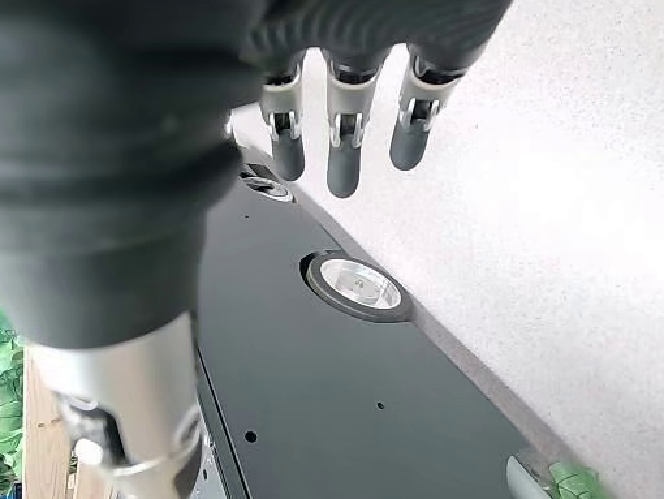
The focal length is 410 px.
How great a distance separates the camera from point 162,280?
58 mm

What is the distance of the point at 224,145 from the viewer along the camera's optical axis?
59mm

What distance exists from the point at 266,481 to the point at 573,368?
398 mm

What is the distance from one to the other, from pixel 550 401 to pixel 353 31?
579 mm

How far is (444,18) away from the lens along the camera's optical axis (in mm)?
80

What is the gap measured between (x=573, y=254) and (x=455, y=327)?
204 millimetres

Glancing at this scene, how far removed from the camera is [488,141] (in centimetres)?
63.9

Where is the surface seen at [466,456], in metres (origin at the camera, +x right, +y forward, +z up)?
(0.135, 0.427, -0.210)

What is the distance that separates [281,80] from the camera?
140 millimetres

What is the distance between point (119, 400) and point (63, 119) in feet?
0.145

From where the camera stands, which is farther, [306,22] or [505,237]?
[505,237]

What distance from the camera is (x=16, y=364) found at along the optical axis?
553 millimetres

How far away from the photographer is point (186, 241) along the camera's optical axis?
59mm

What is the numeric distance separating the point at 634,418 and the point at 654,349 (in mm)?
77

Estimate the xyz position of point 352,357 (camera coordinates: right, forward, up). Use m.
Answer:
(0.024, 0.505, -0.133)

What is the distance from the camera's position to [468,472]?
0.410m

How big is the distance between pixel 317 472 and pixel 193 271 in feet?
1.066

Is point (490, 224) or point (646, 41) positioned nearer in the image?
point (646, 41)

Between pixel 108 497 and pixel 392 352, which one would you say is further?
pixel 108 497

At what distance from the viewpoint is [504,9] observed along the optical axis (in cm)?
8.3

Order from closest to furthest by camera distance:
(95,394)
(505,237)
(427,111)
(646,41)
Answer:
(95,394) → (427,111) → (646,41) → (505,237)

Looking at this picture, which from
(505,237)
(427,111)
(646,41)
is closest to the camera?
(427,111)

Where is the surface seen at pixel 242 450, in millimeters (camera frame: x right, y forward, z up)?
(-72, 323, -163)
